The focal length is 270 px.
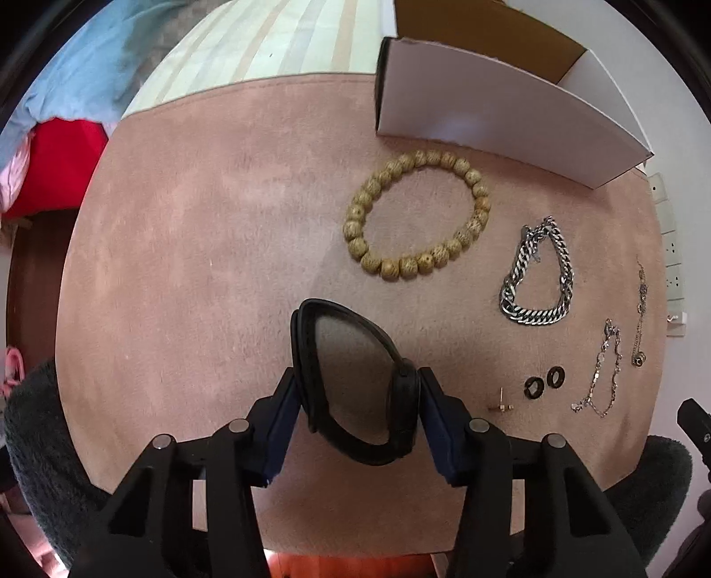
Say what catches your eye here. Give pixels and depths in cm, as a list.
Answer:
- cardboard box (489,107): 9.8 cm

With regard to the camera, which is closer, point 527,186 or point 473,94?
point 473,94

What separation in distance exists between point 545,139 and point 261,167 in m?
0.17

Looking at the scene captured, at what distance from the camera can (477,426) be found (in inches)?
2.92

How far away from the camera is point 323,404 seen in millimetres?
112

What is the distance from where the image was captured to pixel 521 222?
13.2cm

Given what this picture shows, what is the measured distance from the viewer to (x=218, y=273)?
12.6 cm

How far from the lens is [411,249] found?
12.9cm

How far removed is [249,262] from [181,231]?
5.0 cm

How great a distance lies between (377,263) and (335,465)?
0.10m

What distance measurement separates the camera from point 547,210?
0.438 feet

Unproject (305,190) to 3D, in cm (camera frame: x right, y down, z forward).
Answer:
(-2.7, -5.8, 13.1)

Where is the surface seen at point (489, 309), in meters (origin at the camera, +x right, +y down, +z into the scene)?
(0.067, 0.004, 0.127)

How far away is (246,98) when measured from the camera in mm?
137

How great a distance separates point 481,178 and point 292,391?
0.486ft

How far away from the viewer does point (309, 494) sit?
11.7 centimetres

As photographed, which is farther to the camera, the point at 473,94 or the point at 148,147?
the point at 148,147
